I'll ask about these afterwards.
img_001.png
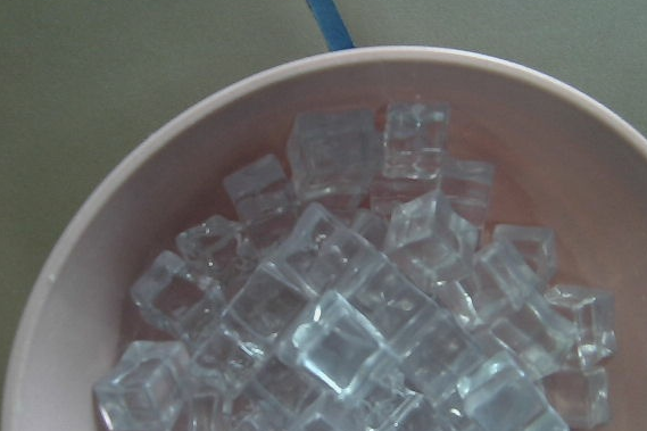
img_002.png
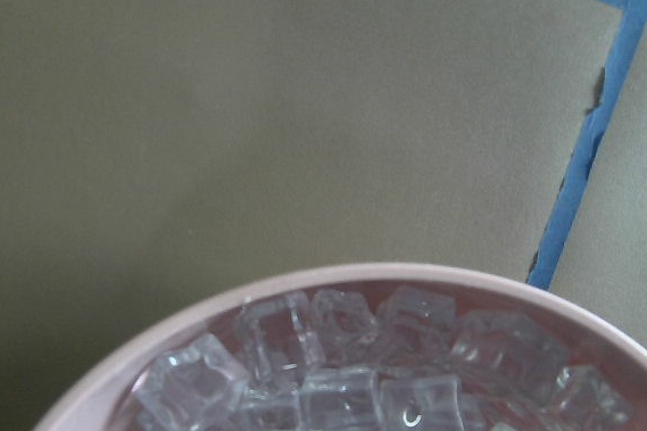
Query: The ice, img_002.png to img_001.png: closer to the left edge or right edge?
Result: Right edge.
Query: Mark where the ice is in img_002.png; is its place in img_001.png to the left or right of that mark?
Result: Right.
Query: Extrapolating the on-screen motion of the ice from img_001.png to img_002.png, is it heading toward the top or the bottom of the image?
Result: The bottom.
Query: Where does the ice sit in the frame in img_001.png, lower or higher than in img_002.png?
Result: Higher.
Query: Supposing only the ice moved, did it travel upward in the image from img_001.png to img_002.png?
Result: No.
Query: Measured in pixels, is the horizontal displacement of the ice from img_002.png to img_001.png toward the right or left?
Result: Right.
